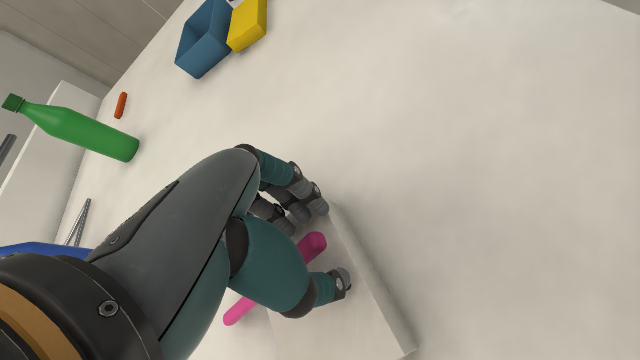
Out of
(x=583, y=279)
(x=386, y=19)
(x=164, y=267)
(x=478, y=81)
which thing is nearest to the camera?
(x=164, y=267)

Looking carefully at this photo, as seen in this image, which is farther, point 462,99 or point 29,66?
point 29,66

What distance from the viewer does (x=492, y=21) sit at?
227mm

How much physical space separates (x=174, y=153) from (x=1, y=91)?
1504mm

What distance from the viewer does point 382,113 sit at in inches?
10.14

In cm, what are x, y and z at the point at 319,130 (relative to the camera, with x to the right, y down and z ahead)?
(-0.1, -5.8, 29.9)

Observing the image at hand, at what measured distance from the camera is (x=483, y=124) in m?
0.199

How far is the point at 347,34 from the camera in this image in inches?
13.24

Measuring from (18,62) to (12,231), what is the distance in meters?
1.303

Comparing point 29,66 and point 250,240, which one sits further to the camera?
point 29,66

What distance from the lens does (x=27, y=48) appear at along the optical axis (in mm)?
1463

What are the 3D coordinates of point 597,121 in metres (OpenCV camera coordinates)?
(0.175, -0.037, 0.162)

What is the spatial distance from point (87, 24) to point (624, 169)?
2235 millimetres

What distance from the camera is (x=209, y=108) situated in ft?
1.609

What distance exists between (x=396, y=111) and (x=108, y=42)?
6.850 feet

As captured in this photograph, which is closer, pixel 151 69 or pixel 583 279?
pixel 583 279

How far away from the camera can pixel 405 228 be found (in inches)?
8.02

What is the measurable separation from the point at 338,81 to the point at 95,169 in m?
0.865

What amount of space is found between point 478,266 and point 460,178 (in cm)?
6.4

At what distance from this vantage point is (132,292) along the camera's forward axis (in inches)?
2.49

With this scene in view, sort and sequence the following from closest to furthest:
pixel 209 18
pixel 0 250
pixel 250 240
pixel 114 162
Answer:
1. pixel 250 240
2. pixel 0 250
3. pixel 209 18
4. pixel 114 162

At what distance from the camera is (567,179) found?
0.160 metres

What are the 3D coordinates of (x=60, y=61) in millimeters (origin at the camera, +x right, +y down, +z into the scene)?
(-1610, -735, 1588)
